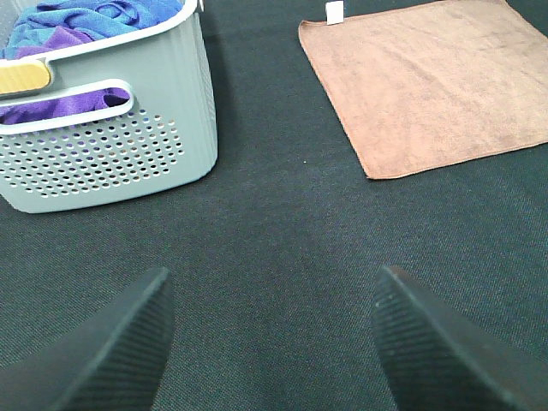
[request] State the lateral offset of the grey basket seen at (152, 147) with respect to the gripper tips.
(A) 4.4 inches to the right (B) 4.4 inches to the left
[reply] B
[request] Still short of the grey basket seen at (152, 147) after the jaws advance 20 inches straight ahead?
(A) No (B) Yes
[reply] A
